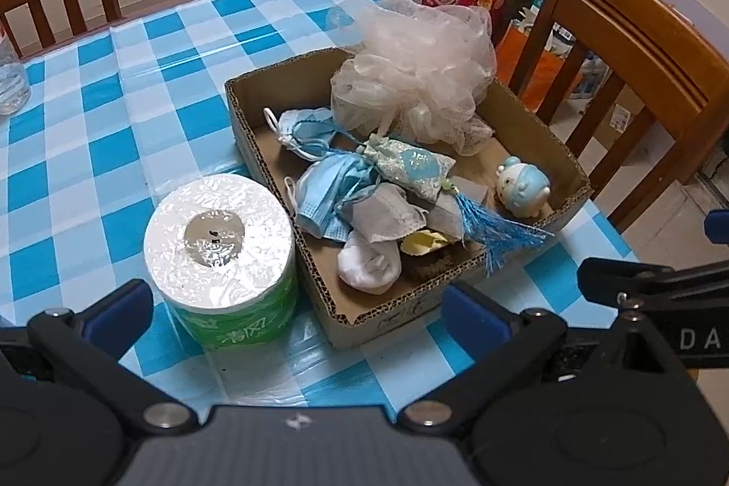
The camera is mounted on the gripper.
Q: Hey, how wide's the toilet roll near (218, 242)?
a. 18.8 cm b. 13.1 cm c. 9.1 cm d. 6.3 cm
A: c. 9.1 cm
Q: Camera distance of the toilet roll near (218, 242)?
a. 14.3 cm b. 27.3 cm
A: b. 27.3 cm
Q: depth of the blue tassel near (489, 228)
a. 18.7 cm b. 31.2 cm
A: b. 31.2 cm
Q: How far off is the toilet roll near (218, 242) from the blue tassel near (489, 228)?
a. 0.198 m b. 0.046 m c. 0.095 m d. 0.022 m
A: a. 0.198 m
